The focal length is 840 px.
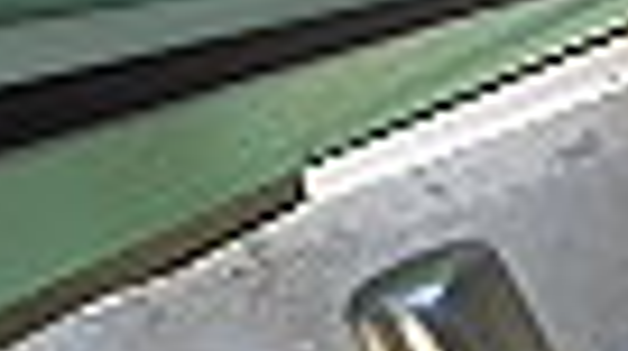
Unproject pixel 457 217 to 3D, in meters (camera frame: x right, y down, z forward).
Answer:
(0.196, 0.056, 1.281)

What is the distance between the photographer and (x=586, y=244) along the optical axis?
1.197 metres

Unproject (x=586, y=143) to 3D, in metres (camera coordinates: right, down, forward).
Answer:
(0.336, -0.045, 1.162)

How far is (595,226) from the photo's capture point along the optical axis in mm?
1185

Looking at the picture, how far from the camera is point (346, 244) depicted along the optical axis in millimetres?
1391

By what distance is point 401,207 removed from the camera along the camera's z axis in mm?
1322

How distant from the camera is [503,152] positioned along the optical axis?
4.001ft

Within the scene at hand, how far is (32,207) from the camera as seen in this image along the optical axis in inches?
6.70

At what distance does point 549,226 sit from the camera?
3.991 feet

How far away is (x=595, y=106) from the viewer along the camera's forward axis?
114.1 cm

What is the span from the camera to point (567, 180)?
3.889ft

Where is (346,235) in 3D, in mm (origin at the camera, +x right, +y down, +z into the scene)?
(45, 94, 1385)
